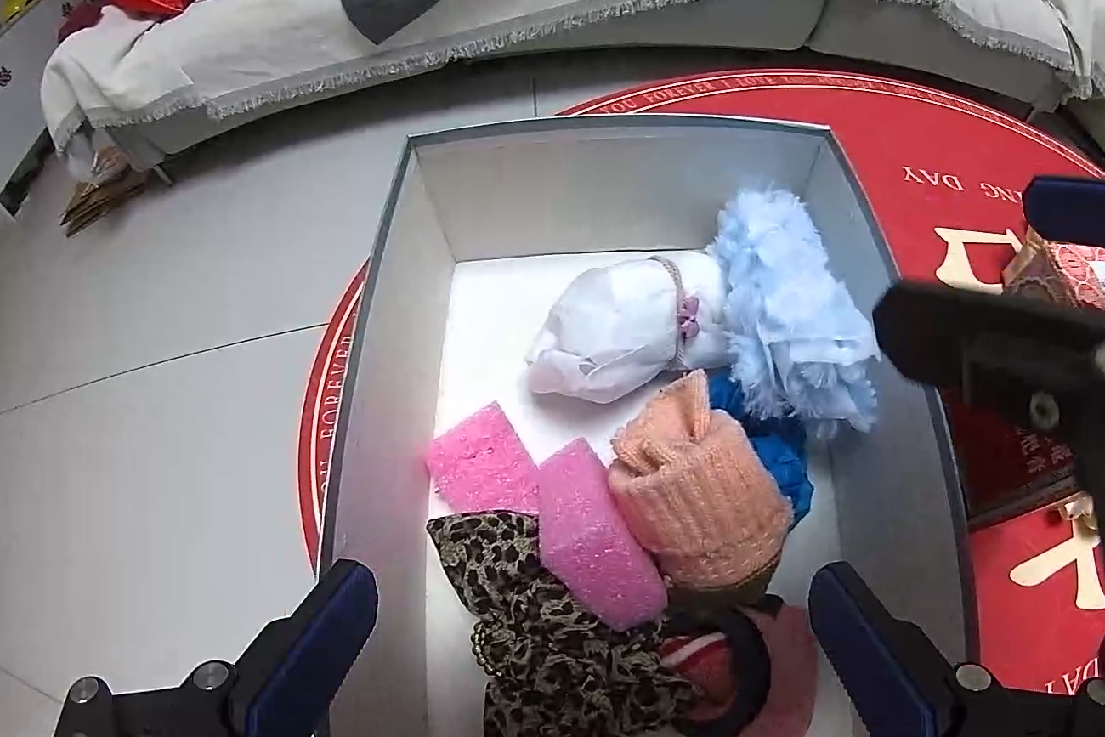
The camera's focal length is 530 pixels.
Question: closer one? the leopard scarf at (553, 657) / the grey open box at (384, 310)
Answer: the leopard scarf

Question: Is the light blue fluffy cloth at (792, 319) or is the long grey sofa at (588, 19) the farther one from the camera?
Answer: the long grey sofa

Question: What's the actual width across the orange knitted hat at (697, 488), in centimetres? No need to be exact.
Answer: approximately 5 centimetres

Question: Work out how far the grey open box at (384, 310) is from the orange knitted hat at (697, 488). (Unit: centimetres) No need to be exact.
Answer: approximately 13 centimetres

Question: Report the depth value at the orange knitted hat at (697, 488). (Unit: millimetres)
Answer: approximately 159 millimetres

